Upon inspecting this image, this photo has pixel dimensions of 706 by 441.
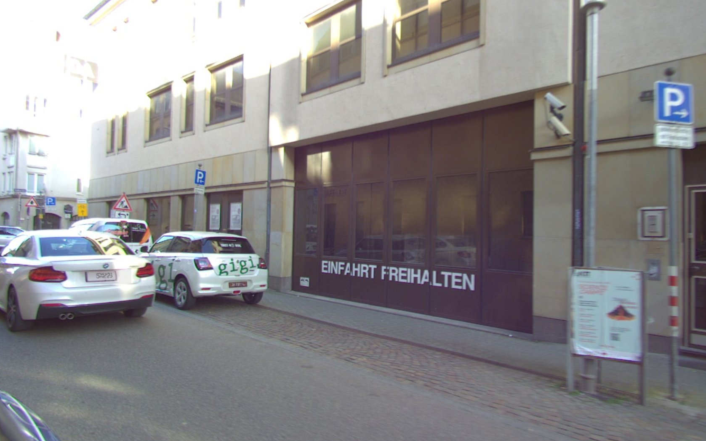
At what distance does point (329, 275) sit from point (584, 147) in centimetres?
675

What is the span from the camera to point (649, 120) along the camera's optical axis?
5.78 meters

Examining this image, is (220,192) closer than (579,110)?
No

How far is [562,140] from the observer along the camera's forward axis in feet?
21.7

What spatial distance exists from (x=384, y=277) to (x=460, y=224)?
2324 mm

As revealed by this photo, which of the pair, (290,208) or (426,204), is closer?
(426,204)

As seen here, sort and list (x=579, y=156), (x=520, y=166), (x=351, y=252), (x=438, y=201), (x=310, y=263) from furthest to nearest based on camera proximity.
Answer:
(x=310, y=263) → (x=351, y=252) → (x=438, y=201) → (x=520, y=166) → (x=579, y=156)

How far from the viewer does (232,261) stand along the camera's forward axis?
27.0 ft

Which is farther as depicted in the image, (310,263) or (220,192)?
(220,192)

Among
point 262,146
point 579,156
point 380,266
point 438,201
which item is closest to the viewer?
point 579,156

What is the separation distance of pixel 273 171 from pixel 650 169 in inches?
365

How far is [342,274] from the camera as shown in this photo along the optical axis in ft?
35.1

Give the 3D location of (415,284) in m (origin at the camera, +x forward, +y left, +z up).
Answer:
(9.14, -1.36, -1.35)

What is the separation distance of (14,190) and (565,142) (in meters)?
35.1

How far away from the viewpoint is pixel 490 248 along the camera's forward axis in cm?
792

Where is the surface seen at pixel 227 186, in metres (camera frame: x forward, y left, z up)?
(13.94, 4.09, 1.09)

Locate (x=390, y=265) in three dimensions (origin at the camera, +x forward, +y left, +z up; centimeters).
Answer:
(962, -85, -100)

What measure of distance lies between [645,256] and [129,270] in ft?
23.7

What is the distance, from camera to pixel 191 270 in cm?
787

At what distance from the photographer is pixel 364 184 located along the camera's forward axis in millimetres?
10189

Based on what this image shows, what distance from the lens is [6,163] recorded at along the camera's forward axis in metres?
30.7

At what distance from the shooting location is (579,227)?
21.4ft

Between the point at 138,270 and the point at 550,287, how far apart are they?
6294 millimetres
